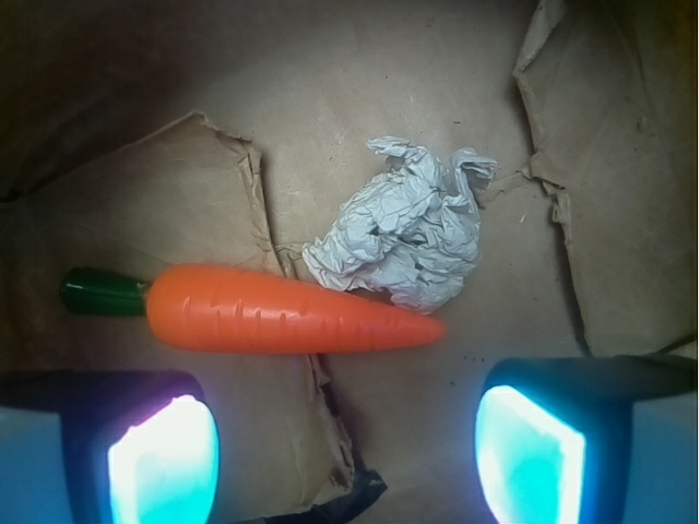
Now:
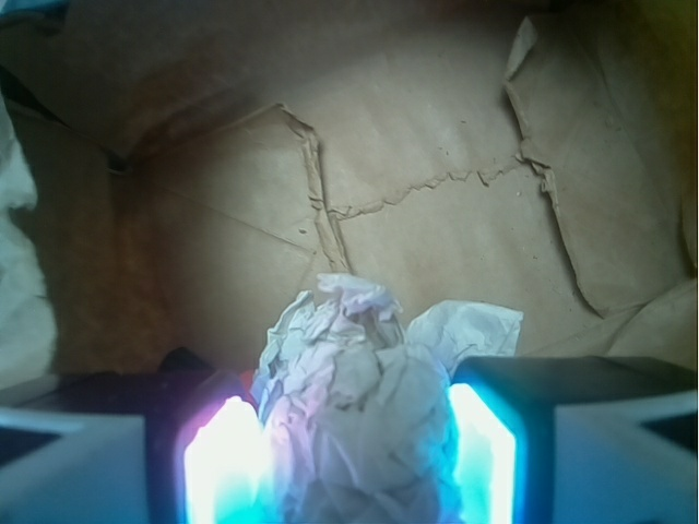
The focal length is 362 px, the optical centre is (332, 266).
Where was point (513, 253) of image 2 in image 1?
[511, 294]
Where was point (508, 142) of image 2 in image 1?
[514, 150]
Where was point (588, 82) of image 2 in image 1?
[620, 70]
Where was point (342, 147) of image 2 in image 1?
[295, 161]
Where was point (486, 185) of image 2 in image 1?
[482, 208]
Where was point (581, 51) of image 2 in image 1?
[615, 27]
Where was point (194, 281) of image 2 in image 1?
[120, 334]
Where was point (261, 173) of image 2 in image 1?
[190, 196]
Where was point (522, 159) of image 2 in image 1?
[530, 177]
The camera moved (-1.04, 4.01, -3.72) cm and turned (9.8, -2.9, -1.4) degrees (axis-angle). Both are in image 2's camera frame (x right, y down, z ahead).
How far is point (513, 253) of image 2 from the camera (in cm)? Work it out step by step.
In image 1: (511, 294)
Lens distortion: small
With the camera's turn undone = (511, 294) rotated by (-9.8, 2.9, 1.4) degrees = (539, 364)
Shift in y = 364 − 253 = 111 px
Pixels from centre = 364 − 266 = 98 px
Depth = (focal length × move down − pixels from centre × move ahead) ÷ shift = (362 × 4.01 − 98 × (-3.72)) ÷ 111 = (1451.62 − (-364.56)) ÷ 111 = 1816.18 ÷ 111 = 16.4 cm
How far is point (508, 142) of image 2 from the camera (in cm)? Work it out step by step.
In image 1: (514, 150)
Lens distortion: small
With the camera's turn undone = (514, 150) rotated by (-9.8, 2.9, 1.4) degrees = (532, 218)
Shift in y = 218 − 142 = 76 px
Pixels from centre = 218 − 266 = -48 px
Depth = (focal length × move down − pixels from centre × move ahead) ÷ shift = (362 × 4.01 − (-48) × (-3.72)) ÷ 76 = (1451.62 − 178.56) ÷ 76 = 1273.06 ÷ 76 = 16.8 cm
